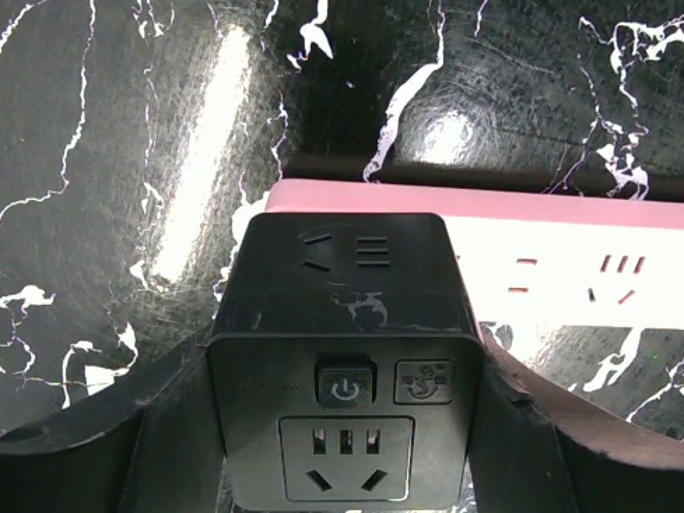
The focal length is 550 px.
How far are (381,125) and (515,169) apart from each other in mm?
54

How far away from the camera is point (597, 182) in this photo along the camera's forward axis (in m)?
0.207

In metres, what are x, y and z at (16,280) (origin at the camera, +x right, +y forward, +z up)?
(-0.132, 0.223, -0.010)

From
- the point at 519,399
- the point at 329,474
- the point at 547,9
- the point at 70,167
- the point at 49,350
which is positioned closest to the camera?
the point at 519,399

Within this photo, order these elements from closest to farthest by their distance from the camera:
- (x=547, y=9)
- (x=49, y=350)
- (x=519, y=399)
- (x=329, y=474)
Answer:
(x=519, y=399)
(x=329, y=474)
(x=547, y=9)
(x=49, y=350)

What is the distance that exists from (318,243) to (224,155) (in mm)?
76

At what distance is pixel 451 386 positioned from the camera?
11.7 cm

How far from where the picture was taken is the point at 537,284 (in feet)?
0.627

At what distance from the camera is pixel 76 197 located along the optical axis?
20.8cm

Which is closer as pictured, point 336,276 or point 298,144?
point 336,276

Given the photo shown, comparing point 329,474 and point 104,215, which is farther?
point 104,215

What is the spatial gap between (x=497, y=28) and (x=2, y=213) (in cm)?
19.4

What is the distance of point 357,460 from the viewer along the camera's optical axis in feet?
0.411

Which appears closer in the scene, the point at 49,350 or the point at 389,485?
the point at 389,485

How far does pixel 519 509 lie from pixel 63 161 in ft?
0.620

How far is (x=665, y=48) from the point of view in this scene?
0.186 m

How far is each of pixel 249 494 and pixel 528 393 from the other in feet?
0.249

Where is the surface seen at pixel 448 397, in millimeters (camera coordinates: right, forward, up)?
(23, 118, -31)

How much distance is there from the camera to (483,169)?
0.672 ft

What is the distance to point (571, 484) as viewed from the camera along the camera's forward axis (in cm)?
7.1

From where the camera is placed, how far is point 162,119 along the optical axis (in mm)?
195

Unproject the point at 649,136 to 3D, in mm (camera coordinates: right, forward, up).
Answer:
(115, 200, 45)

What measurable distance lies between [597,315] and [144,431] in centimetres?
17.6
